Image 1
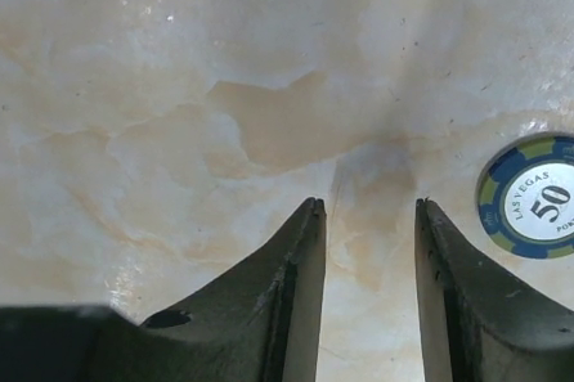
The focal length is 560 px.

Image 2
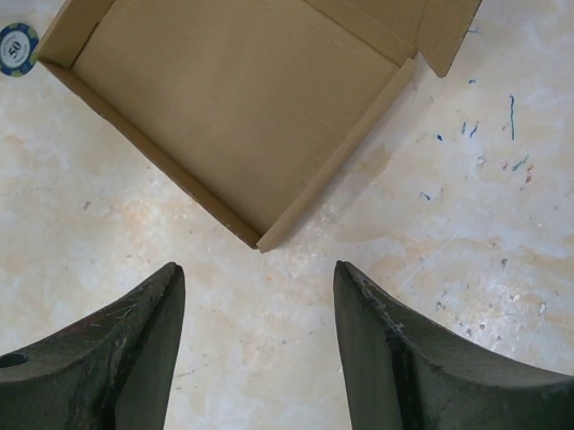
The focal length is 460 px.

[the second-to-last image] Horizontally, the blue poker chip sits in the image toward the right.
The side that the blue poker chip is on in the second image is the left.
